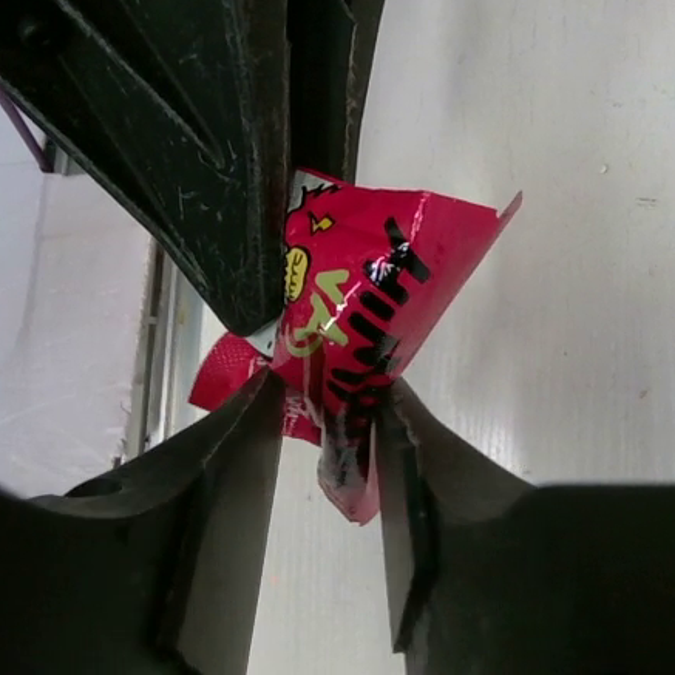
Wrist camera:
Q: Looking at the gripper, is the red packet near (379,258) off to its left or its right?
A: right
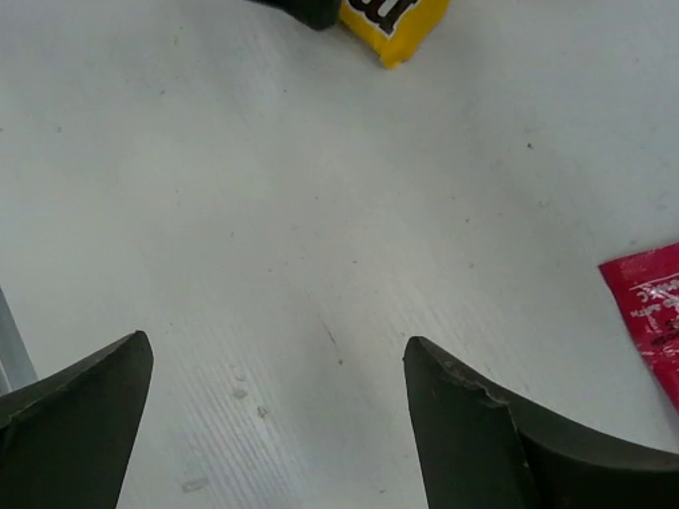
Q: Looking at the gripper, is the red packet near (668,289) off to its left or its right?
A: right
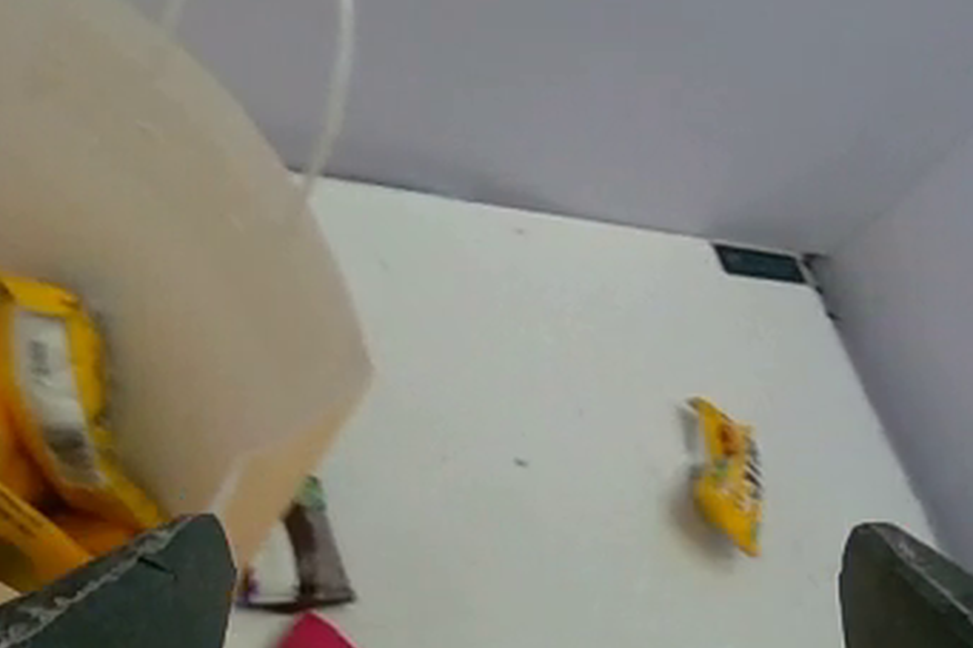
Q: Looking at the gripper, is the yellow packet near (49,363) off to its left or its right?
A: left
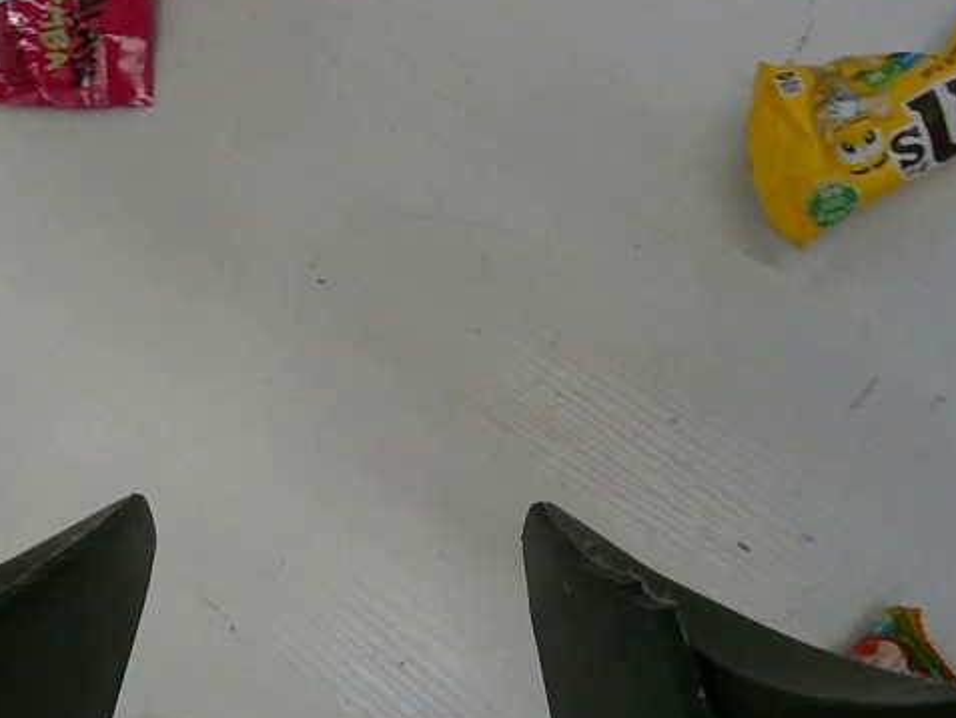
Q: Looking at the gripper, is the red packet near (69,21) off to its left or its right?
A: left
